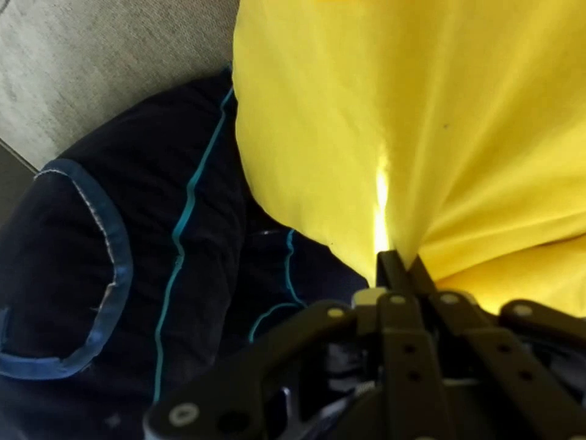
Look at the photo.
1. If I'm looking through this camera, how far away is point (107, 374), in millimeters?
321 mm
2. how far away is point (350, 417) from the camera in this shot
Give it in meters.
0.09 m
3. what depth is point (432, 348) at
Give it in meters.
0.10 m
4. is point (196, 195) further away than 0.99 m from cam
no
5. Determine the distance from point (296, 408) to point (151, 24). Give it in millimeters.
462 mm
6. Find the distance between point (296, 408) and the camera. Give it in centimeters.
11 cm
